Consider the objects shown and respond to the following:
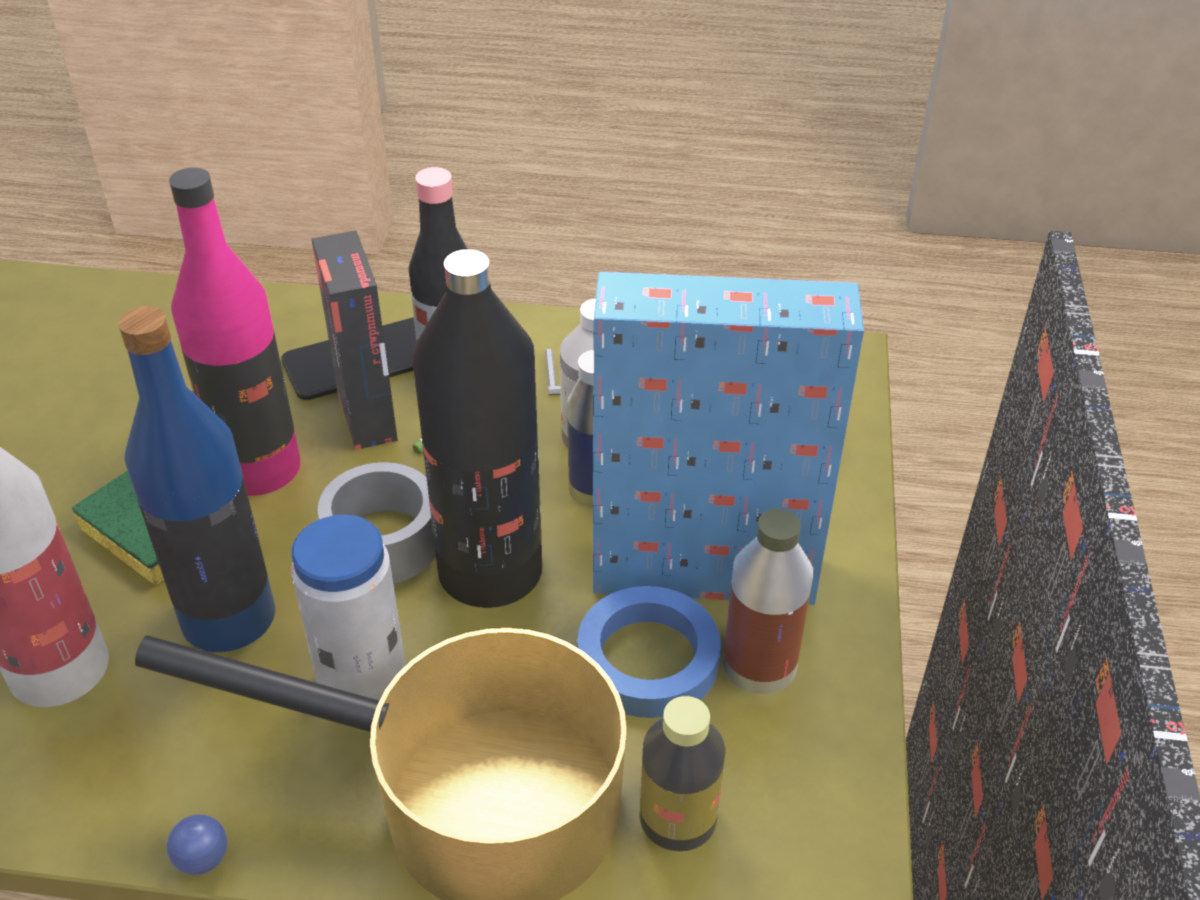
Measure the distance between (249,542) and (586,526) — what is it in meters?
0.293

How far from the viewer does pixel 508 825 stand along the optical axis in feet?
3.056

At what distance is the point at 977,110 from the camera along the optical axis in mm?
2664

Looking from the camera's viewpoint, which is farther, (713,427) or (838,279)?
(838,279)

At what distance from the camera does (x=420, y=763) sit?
0.968m

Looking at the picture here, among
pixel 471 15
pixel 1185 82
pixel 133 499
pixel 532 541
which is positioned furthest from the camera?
pixel 471 15

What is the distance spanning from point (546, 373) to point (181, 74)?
161.9 centimetres

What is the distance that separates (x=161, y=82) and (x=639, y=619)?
195.7 cm

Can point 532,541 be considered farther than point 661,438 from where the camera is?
Yes

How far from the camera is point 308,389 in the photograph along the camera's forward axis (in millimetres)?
1266

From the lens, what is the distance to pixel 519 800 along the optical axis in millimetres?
946

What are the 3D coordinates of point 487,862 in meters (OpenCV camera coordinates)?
(-0.071, 0.261, 0.838)

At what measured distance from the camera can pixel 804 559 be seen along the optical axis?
0.952 m

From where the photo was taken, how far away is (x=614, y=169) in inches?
120.67

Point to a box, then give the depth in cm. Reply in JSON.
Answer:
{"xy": [714, 421], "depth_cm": 95.4}

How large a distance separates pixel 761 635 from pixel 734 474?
121 mm

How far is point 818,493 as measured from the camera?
3.269ft

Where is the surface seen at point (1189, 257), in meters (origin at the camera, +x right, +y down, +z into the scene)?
(1.256, -0.410, 2.819)
